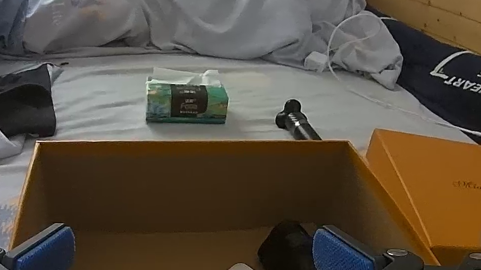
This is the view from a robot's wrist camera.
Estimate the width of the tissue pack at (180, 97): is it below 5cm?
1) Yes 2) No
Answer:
2
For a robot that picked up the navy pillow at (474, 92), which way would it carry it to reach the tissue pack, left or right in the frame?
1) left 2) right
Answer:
1
